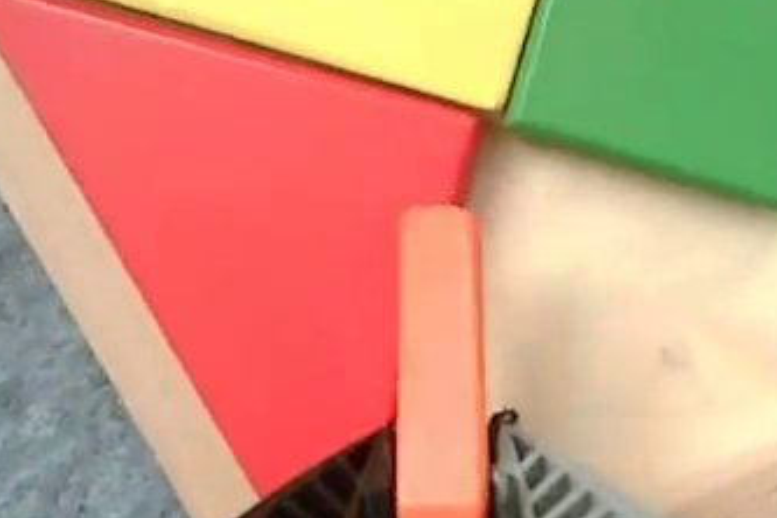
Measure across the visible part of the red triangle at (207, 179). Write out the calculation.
Physical size ~ 3.9 cm
Edges: (108, 237), (373, 85)
Apparent size = sqrt((373 - 108)**2 + (237 - 85)**2) = 305 px
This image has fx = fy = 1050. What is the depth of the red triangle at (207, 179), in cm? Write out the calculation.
Distance from the camera = focal length * physical size / apparent size = 1050 * 3.9 / 305 = 13.4 cm
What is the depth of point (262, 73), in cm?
12.8
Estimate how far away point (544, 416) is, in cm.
13.9
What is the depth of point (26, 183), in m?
0.135
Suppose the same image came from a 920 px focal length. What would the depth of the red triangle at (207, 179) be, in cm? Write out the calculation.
Distance from the camera = focal length * physical size / apparent size = 920 * 3.9 / 305 = 11.8 cm
